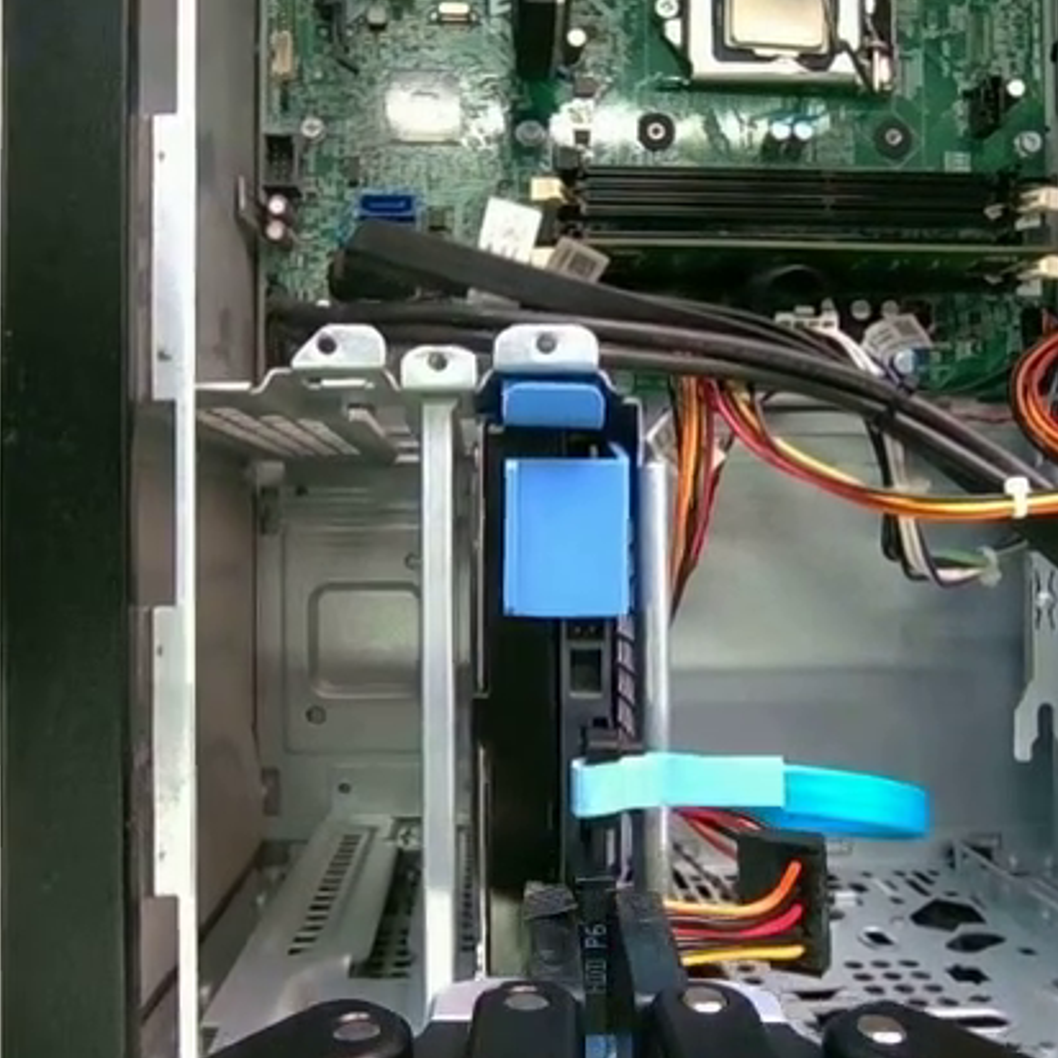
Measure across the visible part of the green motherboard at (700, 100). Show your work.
Actual span ~ 24.7 cm
Endpoints: (263, 100), (1046, 100)
Span in pixels = 1046 - 263 = 783 px
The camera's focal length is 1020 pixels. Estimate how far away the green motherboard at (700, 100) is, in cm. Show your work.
Distance = focal length * actual span / span in pixels = 1020 * 24.7 / 783 = 32.2 cm
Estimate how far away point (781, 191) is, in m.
0.310
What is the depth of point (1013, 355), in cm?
32.0
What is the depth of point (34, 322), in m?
0.149
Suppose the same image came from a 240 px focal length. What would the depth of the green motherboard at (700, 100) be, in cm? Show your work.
Distance = focal length * actual span / span in pixels = 240 * 24.7 / 783 = 7.6 cm
